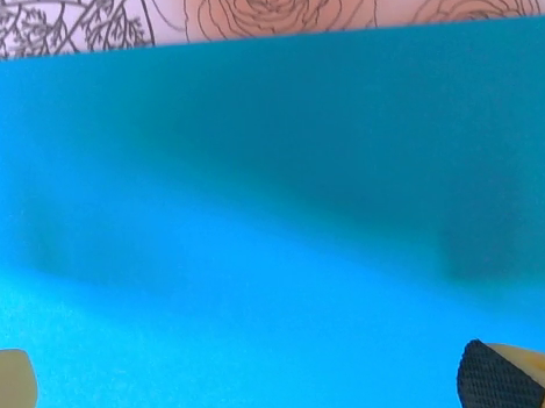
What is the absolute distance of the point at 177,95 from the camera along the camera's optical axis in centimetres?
9.7

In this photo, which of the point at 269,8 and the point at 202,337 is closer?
the point at 269,8

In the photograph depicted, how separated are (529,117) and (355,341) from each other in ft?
0.220

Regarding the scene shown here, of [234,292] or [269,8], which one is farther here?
[234,292]

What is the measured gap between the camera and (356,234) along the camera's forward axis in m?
0.110

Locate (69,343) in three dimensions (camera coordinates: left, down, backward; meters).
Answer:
(0.054, 0.037, -0.117)

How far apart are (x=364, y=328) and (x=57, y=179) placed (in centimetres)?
8.4

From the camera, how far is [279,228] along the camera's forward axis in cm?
10.8

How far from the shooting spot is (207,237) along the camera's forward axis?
0.355 ft

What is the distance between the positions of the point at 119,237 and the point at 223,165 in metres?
0.031

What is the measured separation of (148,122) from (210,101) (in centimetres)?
1.5

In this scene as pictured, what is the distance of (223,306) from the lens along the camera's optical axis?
0.115 metres

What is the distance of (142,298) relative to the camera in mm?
113

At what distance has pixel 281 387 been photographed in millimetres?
124

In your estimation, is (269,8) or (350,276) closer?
(269,8)

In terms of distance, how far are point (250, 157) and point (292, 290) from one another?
35mm

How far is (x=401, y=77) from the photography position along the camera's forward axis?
0.321 feet

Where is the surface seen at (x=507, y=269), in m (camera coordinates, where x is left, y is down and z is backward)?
(-0.057, 0.016, -0.114)

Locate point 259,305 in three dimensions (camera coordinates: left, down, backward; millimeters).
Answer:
(3, 25, -115)

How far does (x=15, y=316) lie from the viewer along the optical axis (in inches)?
4.47

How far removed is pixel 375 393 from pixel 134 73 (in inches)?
4.05
